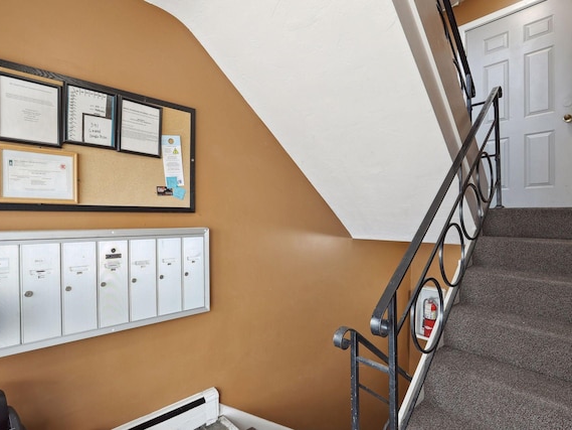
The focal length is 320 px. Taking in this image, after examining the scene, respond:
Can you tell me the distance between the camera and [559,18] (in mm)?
2610

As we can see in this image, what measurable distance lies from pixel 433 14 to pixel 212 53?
1.07 meters

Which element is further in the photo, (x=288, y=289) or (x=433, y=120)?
(x=288, y=289)

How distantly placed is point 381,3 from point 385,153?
767mm

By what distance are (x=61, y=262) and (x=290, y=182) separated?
1332 millimetres

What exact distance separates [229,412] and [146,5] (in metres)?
2.07

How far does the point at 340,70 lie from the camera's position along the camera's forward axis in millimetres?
1516

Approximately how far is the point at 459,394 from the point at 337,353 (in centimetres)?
117

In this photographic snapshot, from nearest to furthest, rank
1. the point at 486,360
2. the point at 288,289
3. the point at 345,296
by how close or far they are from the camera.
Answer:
1. the point at 486,360
2. the point at 288,289
3. the point at 345,296

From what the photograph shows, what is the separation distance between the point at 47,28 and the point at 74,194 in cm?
63

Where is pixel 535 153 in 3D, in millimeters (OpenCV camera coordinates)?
(2058, -508, 2754)

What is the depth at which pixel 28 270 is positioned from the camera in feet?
3.70

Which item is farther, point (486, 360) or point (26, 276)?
point (486, 360)

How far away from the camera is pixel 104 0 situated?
134 cm

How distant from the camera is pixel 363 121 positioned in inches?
66.7

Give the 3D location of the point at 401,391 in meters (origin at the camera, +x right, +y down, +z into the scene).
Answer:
(1.13, 1.73, 3.22)

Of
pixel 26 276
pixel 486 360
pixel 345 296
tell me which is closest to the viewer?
pixel 26 276

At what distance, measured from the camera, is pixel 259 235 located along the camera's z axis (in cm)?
193

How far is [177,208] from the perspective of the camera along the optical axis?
5.07ft

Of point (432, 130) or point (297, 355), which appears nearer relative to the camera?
point (432, 130)

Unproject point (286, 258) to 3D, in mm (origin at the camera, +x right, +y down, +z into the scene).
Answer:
(-3, 279, 2095)

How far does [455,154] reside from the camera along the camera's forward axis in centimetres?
175

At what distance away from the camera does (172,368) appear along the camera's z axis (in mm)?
1528
